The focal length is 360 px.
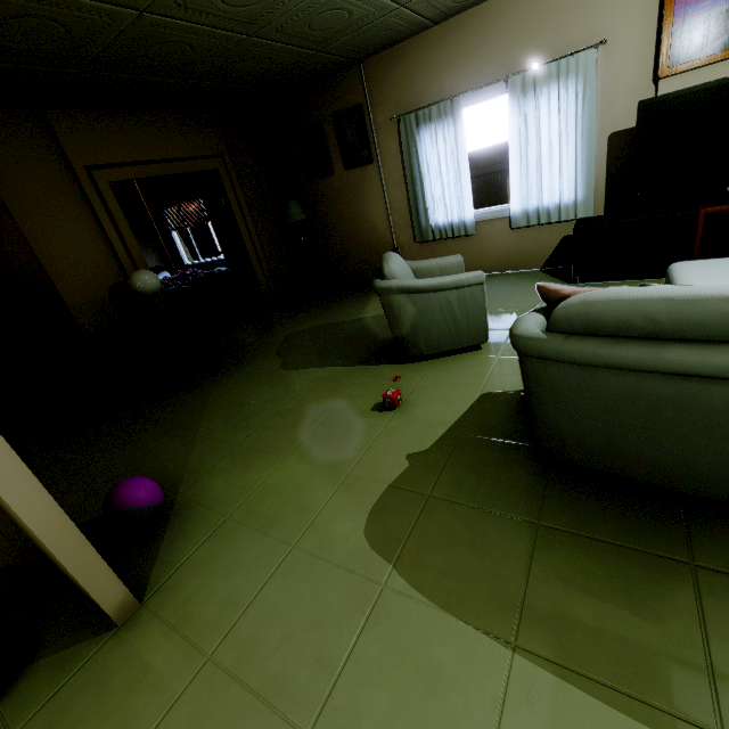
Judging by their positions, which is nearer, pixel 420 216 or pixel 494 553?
pixel 494 553

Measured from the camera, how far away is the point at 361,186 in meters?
5.33

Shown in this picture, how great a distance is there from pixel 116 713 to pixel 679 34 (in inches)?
223

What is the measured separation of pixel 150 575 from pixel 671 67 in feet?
17.8

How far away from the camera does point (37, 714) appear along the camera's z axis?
1.35 meters

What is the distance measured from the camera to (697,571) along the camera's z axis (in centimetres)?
127

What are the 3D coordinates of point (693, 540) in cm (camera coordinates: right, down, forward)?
(123, 66, 136)

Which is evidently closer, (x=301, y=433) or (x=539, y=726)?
(x=539, y=726)

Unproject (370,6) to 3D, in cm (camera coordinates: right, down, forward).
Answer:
(5, -314, 319)

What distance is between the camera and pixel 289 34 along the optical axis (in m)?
3.33

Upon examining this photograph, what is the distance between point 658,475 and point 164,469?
9.37ft

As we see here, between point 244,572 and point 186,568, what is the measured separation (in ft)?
1.08

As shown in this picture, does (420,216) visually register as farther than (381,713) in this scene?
Yes

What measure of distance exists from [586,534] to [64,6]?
4002 millimetres

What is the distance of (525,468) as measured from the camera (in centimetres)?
184

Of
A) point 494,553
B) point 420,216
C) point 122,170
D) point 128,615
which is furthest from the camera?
point 420,216

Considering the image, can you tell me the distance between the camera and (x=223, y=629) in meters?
1.47

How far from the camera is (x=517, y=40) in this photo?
374 cm

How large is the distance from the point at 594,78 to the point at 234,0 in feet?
10.9

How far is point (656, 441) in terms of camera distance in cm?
140

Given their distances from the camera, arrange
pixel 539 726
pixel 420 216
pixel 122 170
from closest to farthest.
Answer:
pixel 539 726
pixel 122 170
pixel 420 216

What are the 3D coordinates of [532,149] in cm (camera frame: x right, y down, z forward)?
(188, -240, 407)

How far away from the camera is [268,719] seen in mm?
1178
